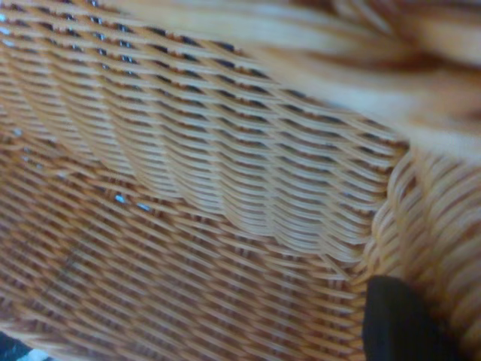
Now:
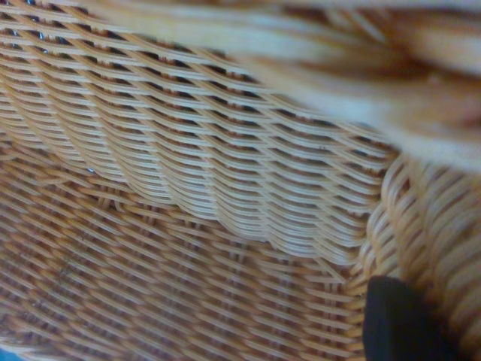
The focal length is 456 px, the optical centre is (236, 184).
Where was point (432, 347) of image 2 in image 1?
on the gripper
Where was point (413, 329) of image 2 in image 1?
on the gripper
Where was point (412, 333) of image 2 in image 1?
on the gripper
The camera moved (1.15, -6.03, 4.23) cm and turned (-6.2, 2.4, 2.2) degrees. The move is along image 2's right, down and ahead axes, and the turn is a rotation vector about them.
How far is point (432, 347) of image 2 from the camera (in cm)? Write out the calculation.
In image 1: it moves with the camera, so can't triangulate
Depth by eye ≈ 8.9 cm
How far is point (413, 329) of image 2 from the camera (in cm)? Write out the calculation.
In image 1: it moves with the camera, so can't triangulate
Depth by eye ≈ 9.4 cm
